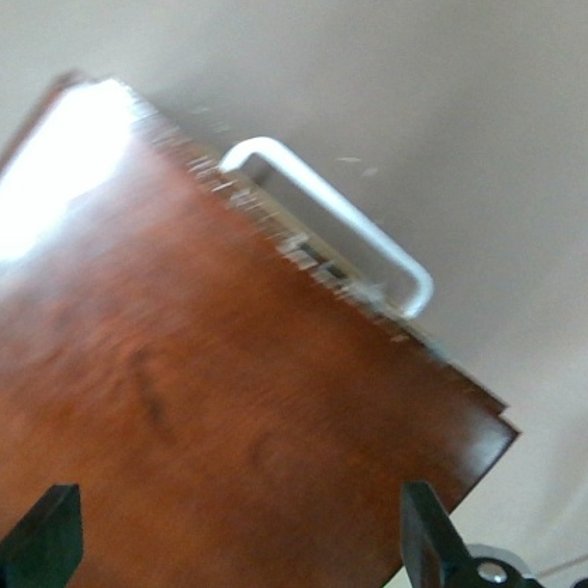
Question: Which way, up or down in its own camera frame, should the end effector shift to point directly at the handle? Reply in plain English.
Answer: Pointing the TCP at the handle means moving it in the image up.

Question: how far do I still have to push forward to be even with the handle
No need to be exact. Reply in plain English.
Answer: The forward distance from the fingertips along the tool axis to the handle is 38 cm.

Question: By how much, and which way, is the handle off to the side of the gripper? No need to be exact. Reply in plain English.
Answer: Measured left/right from the fingertips, the handle sits 13 cm to the right.

